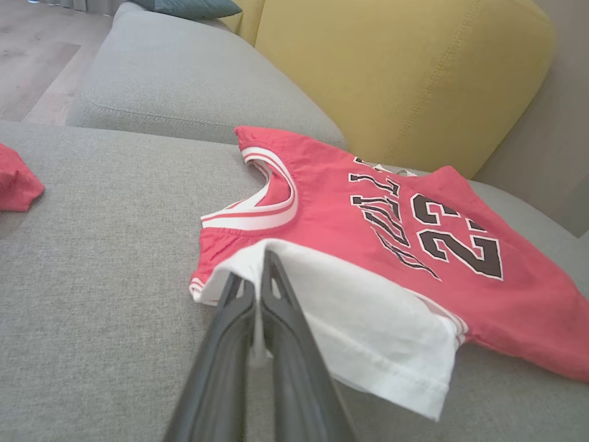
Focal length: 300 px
Operator: What distance separates the yellow back cushion at (x=403, y=68) from the camera, in cm? Leave out the unit.
Robot: 62.5
Operator: What distance separates pixel (x=24, y=162) from the camera, in cm? Leave out the unit.
Robot: 22.6
Operator: What distance separates pixel (x=8, y=137) from the camera, in cm? Leave out the unit.
Robot: 25.2
Operator: What distance separates pixel (x=505, y=46) from the camera, in cm? Leave out the unit.
Robot: 57.7
